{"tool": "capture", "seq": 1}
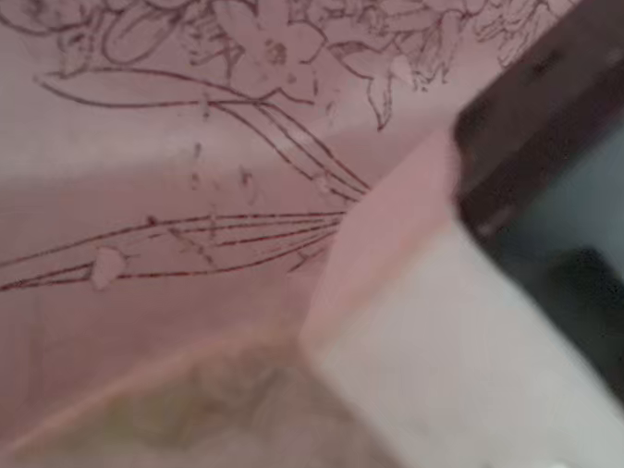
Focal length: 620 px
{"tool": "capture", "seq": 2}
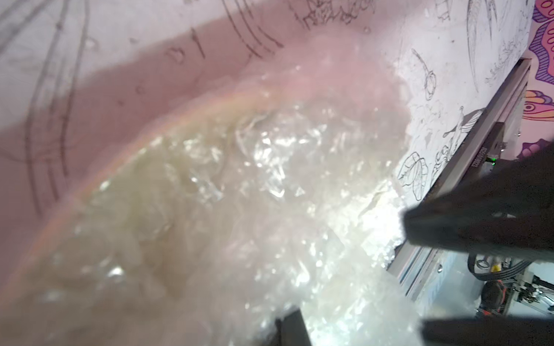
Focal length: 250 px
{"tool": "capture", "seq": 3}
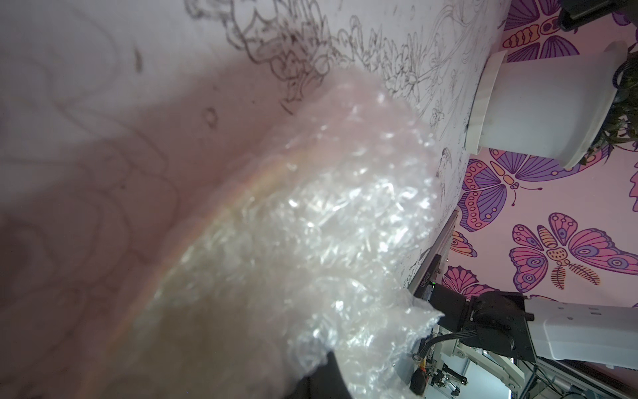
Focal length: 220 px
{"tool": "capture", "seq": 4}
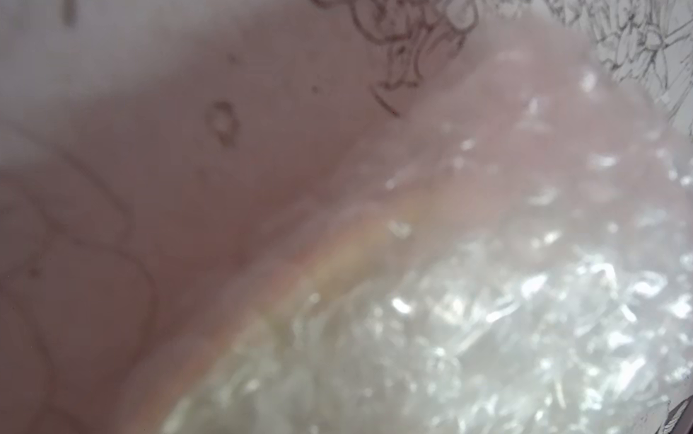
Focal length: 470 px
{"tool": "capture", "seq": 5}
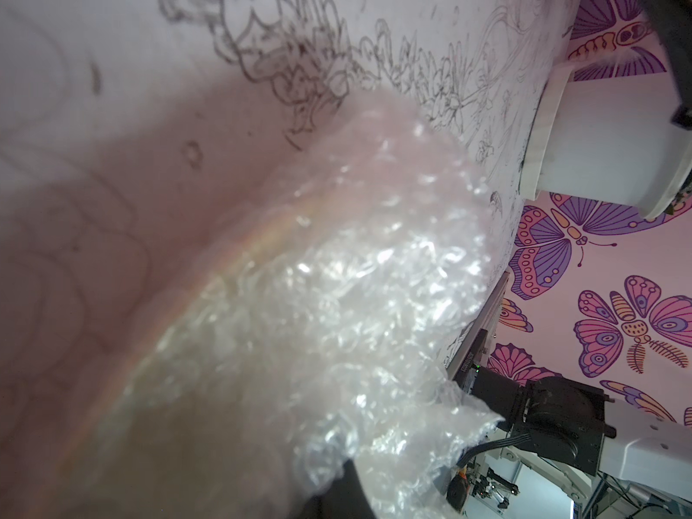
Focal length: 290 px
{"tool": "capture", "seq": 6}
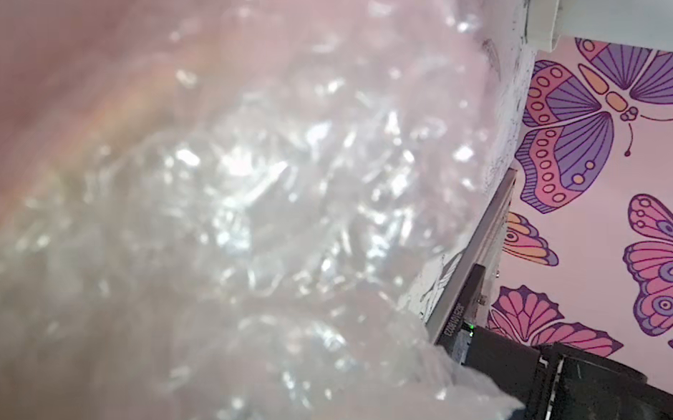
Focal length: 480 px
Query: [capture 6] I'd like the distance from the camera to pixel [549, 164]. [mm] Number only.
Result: 669
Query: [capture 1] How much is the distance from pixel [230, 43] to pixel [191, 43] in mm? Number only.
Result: 7
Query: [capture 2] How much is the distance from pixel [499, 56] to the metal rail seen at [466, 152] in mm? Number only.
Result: 118
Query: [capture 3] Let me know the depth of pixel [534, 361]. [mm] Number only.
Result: 296
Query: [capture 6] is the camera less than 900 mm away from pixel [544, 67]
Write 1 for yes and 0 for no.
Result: 1
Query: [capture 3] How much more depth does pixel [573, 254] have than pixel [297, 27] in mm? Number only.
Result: 415
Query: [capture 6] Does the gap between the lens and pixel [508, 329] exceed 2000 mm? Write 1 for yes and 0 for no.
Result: 0
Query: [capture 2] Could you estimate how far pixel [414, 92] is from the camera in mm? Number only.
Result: 161
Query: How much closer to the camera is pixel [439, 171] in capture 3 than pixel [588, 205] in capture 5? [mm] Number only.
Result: 249
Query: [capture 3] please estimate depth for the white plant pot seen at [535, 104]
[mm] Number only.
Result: 321
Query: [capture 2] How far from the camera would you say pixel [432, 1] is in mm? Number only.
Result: 149
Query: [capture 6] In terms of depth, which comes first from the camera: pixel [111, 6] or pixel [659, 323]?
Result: pixel [111, 6]
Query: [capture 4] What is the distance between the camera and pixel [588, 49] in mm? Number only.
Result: 96
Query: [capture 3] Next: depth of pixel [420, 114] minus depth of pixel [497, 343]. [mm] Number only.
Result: -144
